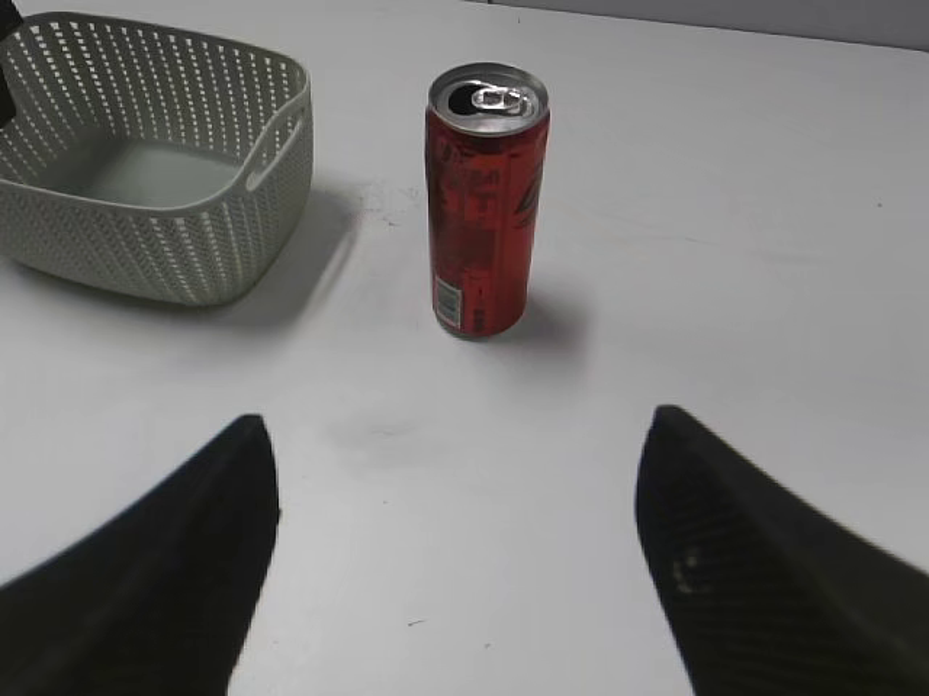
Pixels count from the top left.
How far away does the basket sit from the point where this was shot? (in millimetres) Roughly is fine. -> 488
From the camera, how far is the cola can? (in millimetres) Roughly is fine. -> 316
What's the biggest dimension of the cola can? (in millimetres) Roughly is fine. -> 143
Let's figure out how wide the cola can is. (in millimetres) Roughly is fine. -> 51
Estimate the real-world distance between the basket near column 153, row 161 and the cola can near column 486, row 200. (in millimetres) Roughly is fine. -> 287
